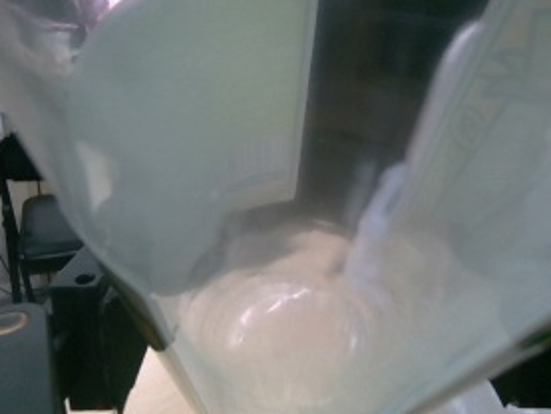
**Question:** Which one is less deep in the scene, point (14, 166) or point (548, 397)?
**Answer:** point (548, 397)

**Question:** What margin of depth does point (148, 413) have over point (72, 345) (mm)?
**Answer:** 343

**Question:** Point (172, 411) is how far from the camera (mm)?
**Answer:** 419

**Question:** How far is point (174, 397) away from point (548, 397) (mm)?
**Answer:** 418

